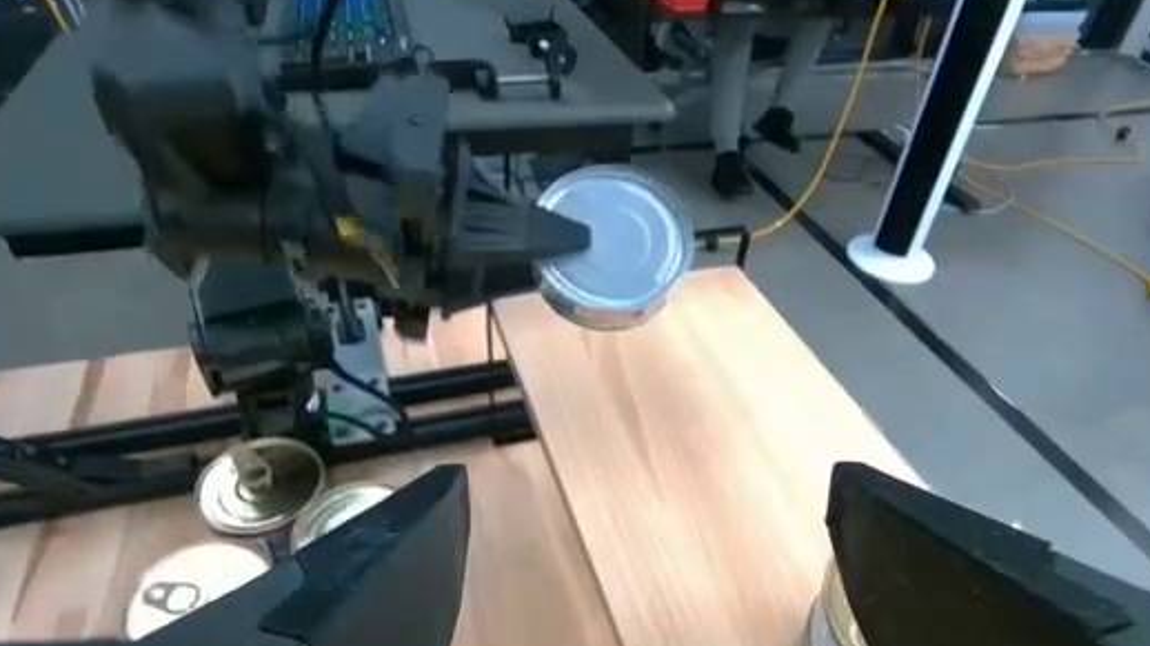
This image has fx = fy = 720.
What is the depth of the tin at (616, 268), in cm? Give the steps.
Actual size ≈ 8.6 cm
Opposite edges: (613, 166), (618, 328)
Size in the image = √((618 − 613)² + (328 − 166)²) = 162 px
Distance from the camera = focal length × actual size / size in the image = 720 × 8.6 / 162 = 38.2 cm
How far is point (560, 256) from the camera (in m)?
0.37
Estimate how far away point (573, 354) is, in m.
0.47
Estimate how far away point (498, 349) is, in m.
0.68
